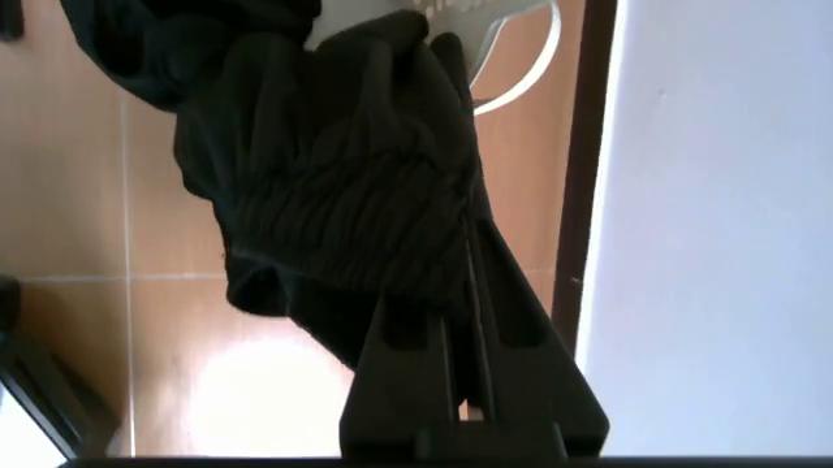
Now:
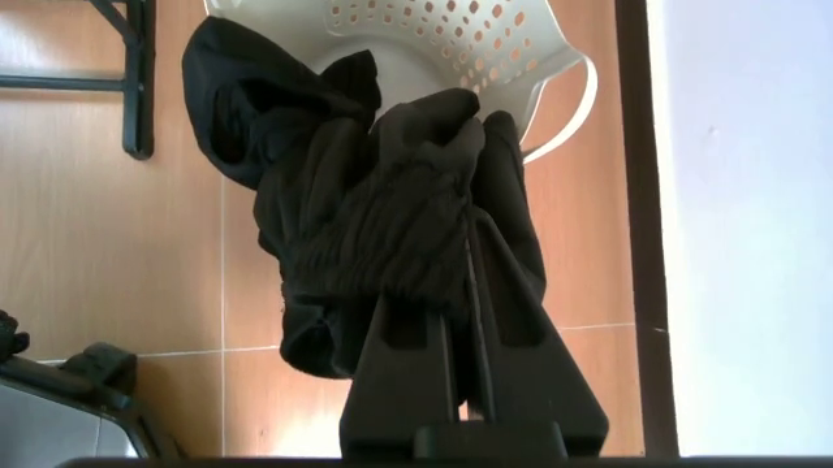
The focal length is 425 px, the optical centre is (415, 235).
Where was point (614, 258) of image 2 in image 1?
[547, 207]
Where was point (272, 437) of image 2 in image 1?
[185, 363]
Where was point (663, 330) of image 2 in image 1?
[578, 281]
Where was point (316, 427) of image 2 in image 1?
[234, 352]
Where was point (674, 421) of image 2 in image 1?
[575, 360]
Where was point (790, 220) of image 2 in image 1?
[712, 194]
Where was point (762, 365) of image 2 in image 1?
[657, 322]
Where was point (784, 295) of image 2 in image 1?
[690, 263]
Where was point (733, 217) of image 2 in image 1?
[663, 183]
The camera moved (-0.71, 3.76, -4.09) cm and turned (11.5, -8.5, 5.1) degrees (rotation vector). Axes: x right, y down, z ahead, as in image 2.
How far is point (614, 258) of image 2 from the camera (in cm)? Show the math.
Match in image 1: (547, 207)
Lens distortion: small
Corrected for the turn = (547, 207) rotated by (-11.5, 8.5, -5.1) degrees = (622, 278)
Shift in y = 278 - 258 = 20 px
Pixels from centre = 278 - 235 = 43 px
Depth = (focal length · move down - pixels from centre · move ahead) / shift = (425 · 3.76 - 43 · (-4.09)) / 20 = (1598 - (-175.87)) / 20 = 1773.87 / 20 = 88.7 cm
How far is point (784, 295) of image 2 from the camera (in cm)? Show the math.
Match in image 1: (690, 263)
Lens distortion: small
Corrected for the turn = (690, 263) rotated by (-11.5, 8.5, -5.1) degrees = (806, 328)
Shift in y = 328 - 295 = 33 px
Pixels from centre = 328 - 235 = 93 px
Depth = (focal length · move down - pixels from centre · move ahead) / shift = (425 · 3.76 - 93 · (-4.09)) / 33 = (1598 - (-380.37)) / 33 = 1978.37 / 33 = 60.0 cm
